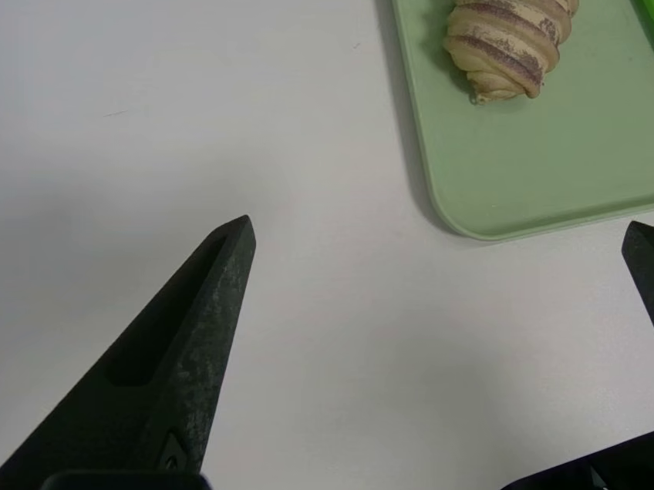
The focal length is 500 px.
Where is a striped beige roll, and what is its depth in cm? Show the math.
Pixel: (510, 16)
Endpoints: (446, 36), (568, 36)
Span in the image = 568 − 446 = 122 px
Real span ≈ 6.6 cm
Distance = focal length × real span / span in the image = 500 × 6.6 / 122 = 27.0 cm
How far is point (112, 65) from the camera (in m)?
0.237
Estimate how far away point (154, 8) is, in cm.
24.3
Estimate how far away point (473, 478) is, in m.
0.280
